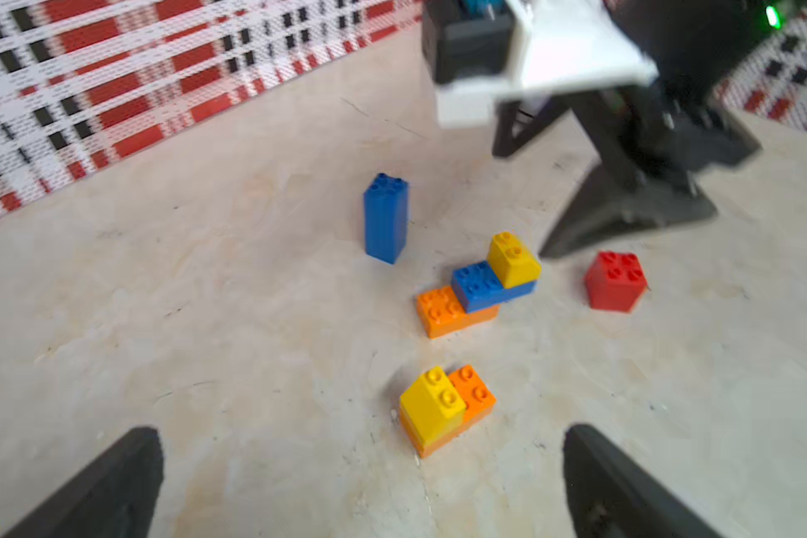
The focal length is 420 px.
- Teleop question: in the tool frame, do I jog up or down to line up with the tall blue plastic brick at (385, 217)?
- down
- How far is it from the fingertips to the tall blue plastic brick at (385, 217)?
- about 285 mm
